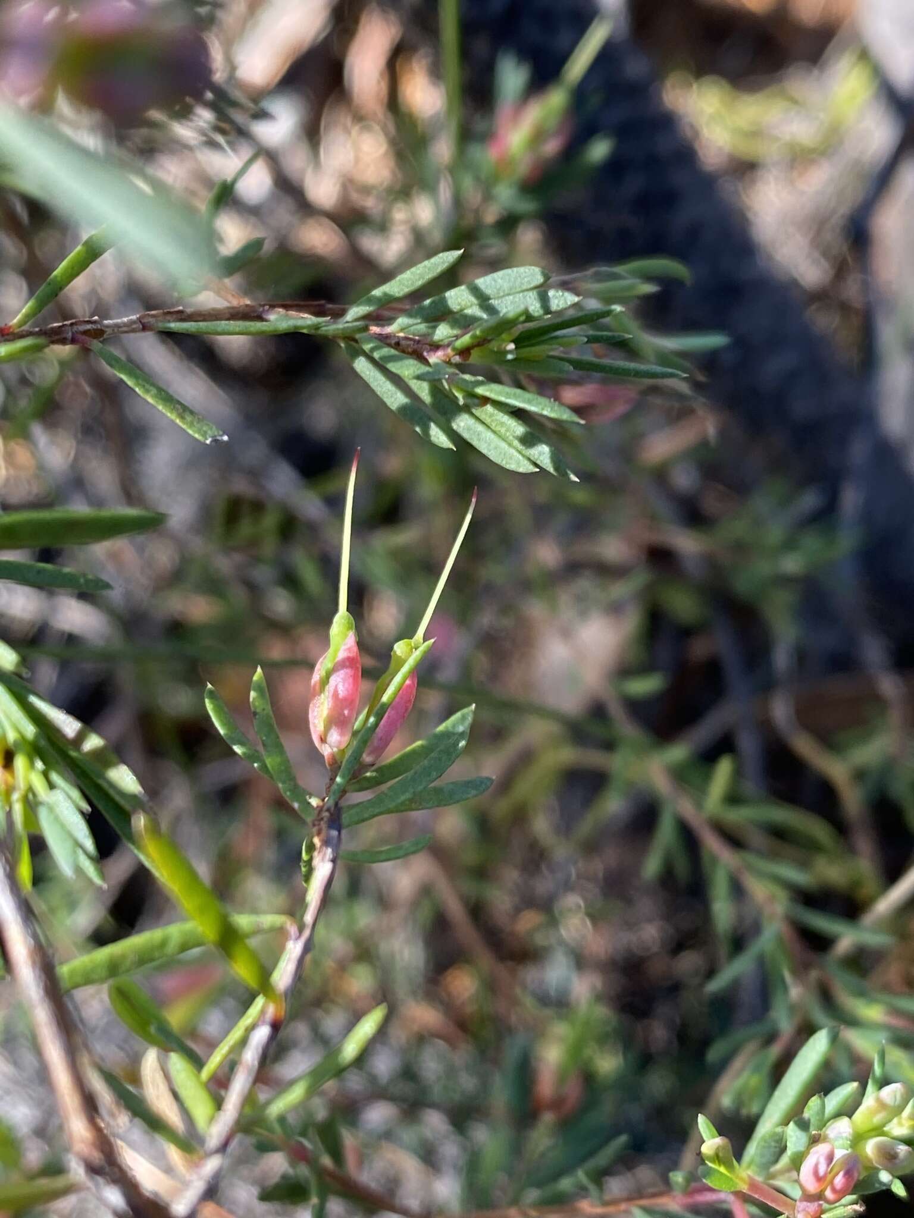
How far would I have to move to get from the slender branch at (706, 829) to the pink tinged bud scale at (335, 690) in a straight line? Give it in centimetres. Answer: 7
